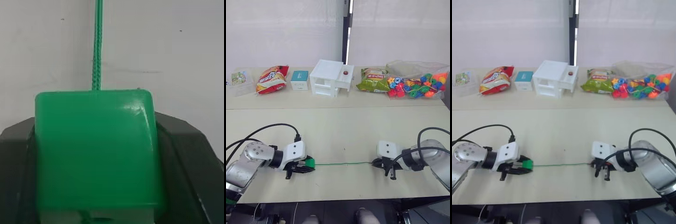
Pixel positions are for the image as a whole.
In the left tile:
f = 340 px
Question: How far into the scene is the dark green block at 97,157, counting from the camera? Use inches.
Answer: 3.0 in

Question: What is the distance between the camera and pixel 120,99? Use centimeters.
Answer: 8.3 cm

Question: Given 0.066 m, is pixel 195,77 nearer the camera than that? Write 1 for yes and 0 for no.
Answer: 0

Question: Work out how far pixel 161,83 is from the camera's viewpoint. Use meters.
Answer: 0.111 m

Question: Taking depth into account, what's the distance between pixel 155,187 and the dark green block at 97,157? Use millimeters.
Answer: 14 mm

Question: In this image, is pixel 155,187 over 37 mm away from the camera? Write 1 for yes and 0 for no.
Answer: 1

